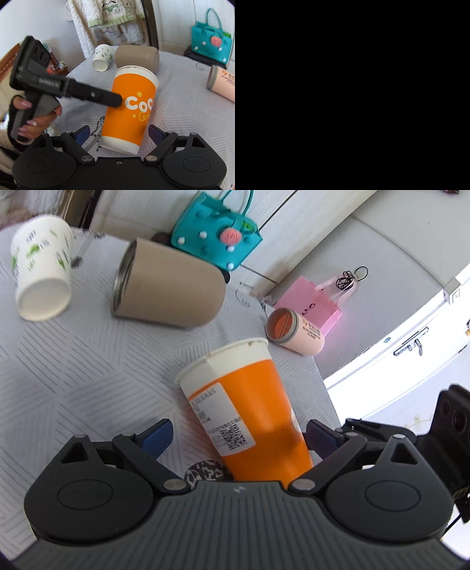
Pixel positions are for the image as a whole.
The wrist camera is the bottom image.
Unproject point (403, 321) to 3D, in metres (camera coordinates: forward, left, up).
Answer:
(0.649, -0.643, 0.189)

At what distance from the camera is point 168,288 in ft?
0.56

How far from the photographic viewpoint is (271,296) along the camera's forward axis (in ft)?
4.04

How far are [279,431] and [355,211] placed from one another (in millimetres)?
1318

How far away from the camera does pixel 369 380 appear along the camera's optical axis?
0.97m

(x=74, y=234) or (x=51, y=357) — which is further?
(x=74, y=234)

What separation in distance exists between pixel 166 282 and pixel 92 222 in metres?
0.83

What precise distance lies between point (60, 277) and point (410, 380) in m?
1.61

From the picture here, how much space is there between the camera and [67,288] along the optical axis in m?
0.12

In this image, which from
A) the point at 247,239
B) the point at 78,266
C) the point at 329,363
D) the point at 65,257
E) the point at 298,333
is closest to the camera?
the point at 65,257

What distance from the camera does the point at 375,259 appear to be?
0.76 meters

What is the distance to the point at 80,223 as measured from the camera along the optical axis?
60.5cm

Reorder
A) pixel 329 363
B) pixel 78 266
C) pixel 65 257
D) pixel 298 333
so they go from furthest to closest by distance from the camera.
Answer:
pixel 329 363
pixel 298 333
pixel 78 266
pixel 65 257

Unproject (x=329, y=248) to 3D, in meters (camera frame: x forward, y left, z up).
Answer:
(0.975, -0.505, 0.669)

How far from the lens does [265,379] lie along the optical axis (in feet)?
0.49

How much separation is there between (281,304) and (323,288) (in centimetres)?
23.3

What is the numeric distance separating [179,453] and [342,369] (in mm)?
855

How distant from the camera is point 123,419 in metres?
0.14

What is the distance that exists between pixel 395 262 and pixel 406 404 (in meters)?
1.20

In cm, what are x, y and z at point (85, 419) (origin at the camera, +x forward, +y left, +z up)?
(12.3, 10.6, -3.4)

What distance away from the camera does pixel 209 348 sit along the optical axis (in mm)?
250

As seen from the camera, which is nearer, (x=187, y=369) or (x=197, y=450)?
(x=187, y=369)
